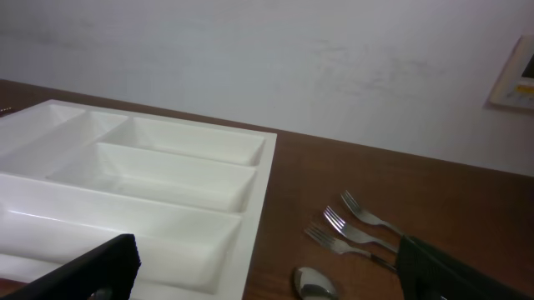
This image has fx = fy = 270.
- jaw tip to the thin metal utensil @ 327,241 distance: 10.7 inches
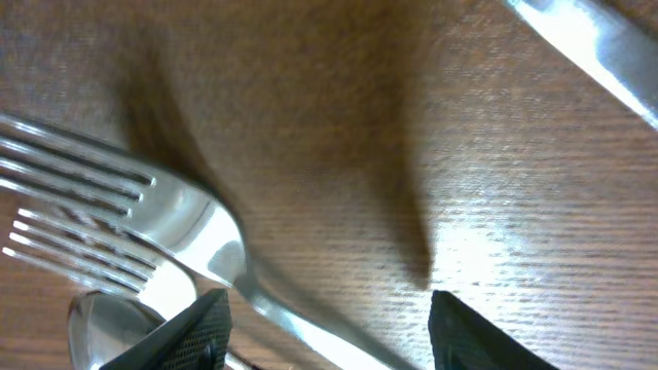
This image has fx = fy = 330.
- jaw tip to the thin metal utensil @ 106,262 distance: 2.9 inches
